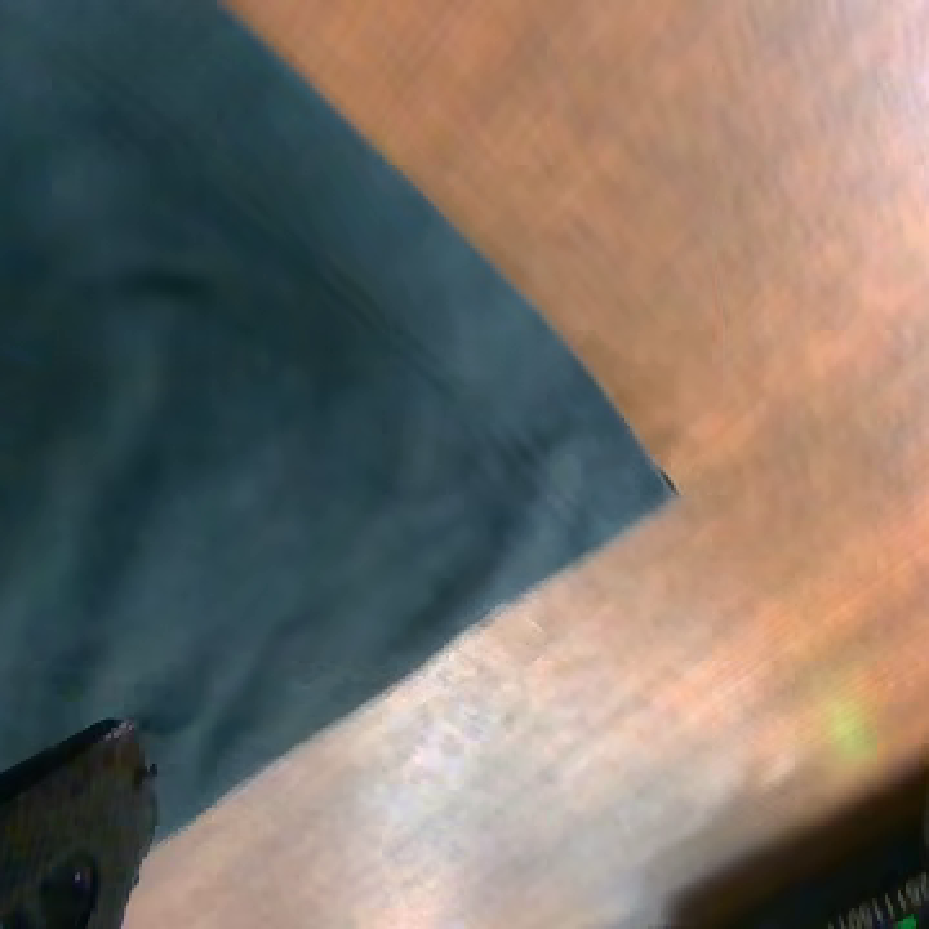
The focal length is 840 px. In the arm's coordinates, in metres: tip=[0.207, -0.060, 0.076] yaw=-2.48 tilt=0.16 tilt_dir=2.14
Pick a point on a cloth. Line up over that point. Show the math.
Cloth: pixel (171, 437)
Going straight down, the gripper lands at: (549, 392)
Offset right in the image ~ -0.080 m
Offset up in the image ~ -0.013 m
Image right, in the arm's axes = (cos(yaw), sin(yaw)) = (cos(-2.48), sin(-2.48)) = (-0.789, -0.614)
Image up, in the arm's axes = (-sin(yaw), cos(yaw)) = (0.614, -0.789)
Move = offset right * image right + offset up * image up = -0.080 * (-0.789, -0.614) + (-0.013) * (0.614, -0.789) = (0.055, 0.059) m
New position = tip + move = (0.207, -0.060) + (0.055, 0.059) = (0.262, -0.001) m
Distance to move = sqrt(0.055**2 + 0.059**2) = 0.081 m
Lined up already (within 0.02 m)? 0.081 >= 0.02, so no
